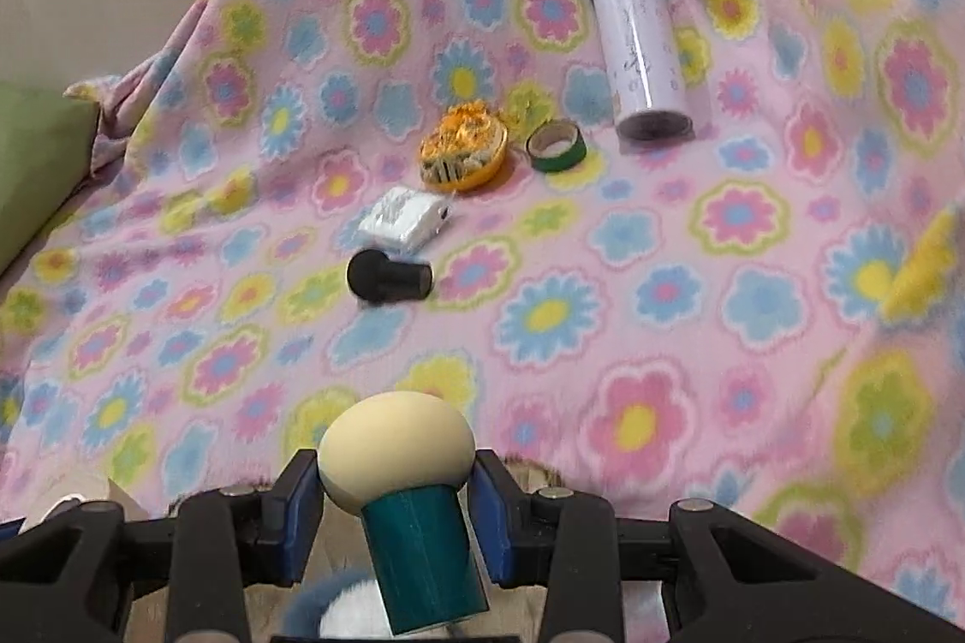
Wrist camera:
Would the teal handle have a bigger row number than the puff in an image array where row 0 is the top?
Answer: Yes.
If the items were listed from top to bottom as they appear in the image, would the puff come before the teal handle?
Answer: Yes.
